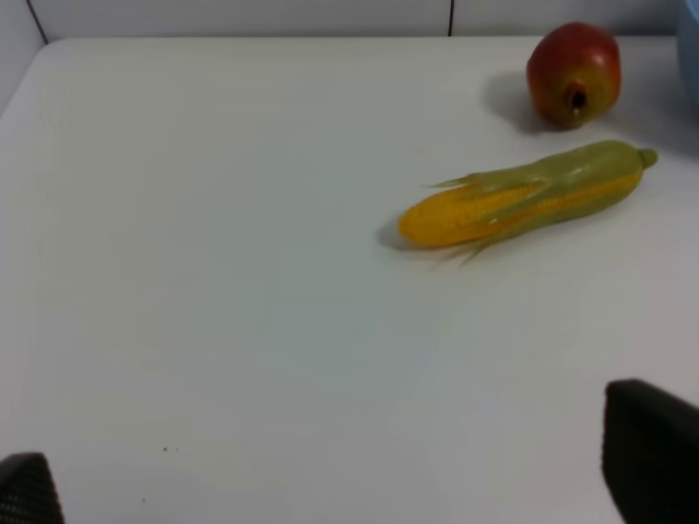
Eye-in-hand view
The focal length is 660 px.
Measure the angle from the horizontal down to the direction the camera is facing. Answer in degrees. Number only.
49
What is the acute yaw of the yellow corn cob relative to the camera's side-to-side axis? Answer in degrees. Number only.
17
